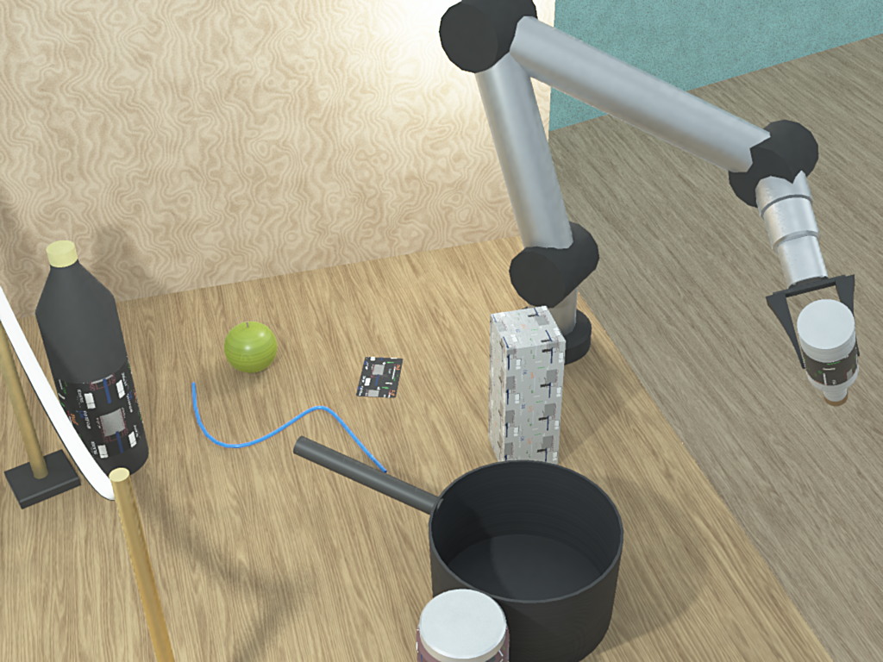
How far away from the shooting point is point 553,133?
412.4 centimetres

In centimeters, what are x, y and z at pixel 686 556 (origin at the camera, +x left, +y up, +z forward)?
(-27.7, -25.5, 126.5)

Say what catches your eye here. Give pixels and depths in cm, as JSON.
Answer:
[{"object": "bottle", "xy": [829, 348], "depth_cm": 122.5}]

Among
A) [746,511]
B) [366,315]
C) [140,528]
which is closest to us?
[140,528]

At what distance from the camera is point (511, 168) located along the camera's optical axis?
142.8cm

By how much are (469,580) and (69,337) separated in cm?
51.9

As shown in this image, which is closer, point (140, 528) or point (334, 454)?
point (140, 528)

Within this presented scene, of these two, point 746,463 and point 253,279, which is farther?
point 746,463

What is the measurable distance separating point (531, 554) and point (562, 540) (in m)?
0.04

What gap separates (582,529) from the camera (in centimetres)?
124.4

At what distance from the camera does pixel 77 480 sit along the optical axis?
136.1 centimetres

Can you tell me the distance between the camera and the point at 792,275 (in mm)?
1378

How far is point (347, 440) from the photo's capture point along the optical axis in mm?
1430

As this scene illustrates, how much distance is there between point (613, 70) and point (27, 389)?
2.902ft

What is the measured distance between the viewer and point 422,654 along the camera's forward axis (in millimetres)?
1017

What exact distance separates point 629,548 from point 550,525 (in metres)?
0.10

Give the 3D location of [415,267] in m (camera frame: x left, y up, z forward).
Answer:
(0.041, 0.099, 1.755)

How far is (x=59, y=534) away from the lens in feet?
4.28
